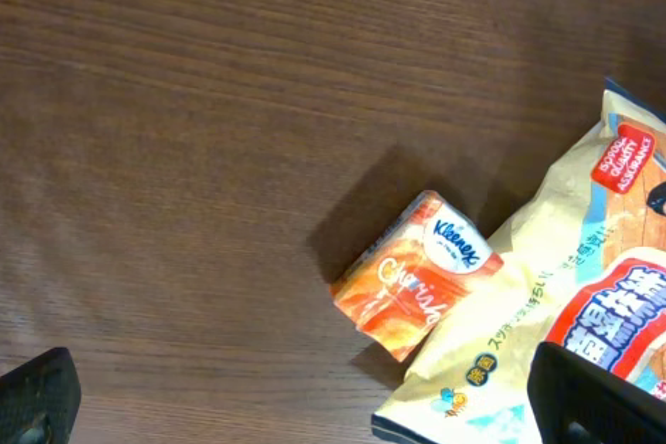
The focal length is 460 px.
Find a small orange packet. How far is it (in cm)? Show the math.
Location: (401, 285)
Opposite edges: (359, 331), (470, 221)
Apparent span = sqrt((470 - 359)**2 + (331 - 221)**2) = 156 px
Real span ~ 7.8 cm
Distance from the camera = focal length * real span / apparent span = 460 * 7.8 / 156 = 23.0 cm
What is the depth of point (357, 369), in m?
0.270
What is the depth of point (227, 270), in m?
0.253
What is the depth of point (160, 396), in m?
0.267
